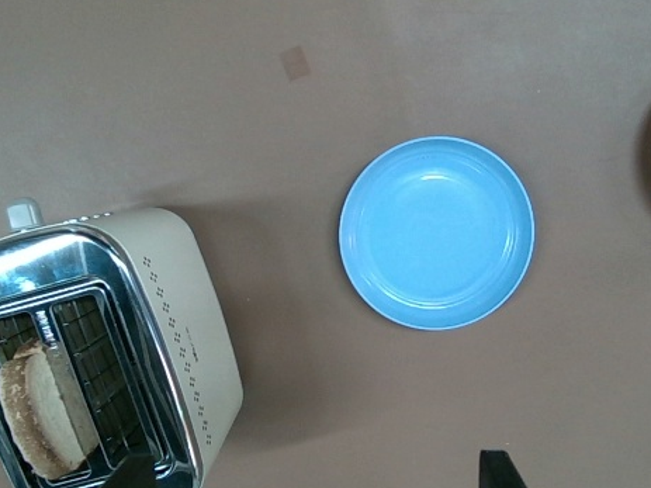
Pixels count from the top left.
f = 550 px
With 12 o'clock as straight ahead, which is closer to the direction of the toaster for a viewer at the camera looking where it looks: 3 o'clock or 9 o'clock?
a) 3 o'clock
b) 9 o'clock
b)
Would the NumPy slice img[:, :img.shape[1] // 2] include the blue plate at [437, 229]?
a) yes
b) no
b)
